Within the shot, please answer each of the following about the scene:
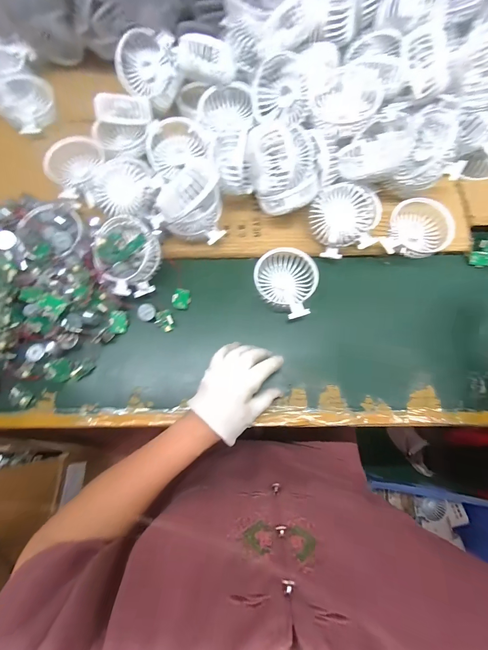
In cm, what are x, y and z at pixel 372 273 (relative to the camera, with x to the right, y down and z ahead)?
(26.3, -10.6, 57.4)

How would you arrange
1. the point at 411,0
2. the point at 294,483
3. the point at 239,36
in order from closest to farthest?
the point at 294,483, the point at 411,0, the point at 239,36

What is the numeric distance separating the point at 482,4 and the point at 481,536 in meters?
1.289

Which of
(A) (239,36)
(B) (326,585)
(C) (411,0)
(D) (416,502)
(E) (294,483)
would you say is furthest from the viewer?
(D) (416,502)

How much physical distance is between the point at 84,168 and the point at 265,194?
1.018 ft

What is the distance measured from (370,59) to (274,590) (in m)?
0.614

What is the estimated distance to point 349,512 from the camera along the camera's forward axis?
11.60 inches

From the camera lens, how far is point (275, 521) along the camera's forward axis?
26.0 centimetres

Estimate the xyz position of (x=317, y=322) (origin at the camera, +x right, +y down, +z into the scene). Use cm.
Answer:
(16.5, -0.5, 63.2)

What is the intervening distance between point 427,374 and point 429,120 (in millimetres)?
403

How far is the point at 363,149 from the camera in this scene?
42.5 centimetres

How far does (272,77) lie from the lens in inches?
16.03

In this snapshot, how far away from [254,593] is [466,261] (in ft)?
1.755

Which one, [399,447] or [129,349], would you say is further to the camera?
[399,447]

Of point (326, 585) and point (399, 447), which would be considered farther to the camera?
point (399, 447)

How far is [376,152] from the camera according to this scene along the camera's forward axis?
1.381ft

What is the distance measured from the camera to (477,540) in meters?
0.896

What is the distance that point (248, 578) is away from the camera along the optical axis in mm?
212

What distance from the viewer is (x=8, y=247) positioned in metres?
0.393

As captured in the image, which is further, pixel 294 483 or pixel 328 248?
pixel 328 248

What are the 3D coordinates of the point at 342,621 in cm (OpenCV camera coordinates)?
(6.5, 19.7, 18.7)

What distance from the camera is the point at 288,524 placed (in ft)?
0.847

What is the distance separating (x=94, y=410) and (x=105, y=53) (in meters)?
0.673
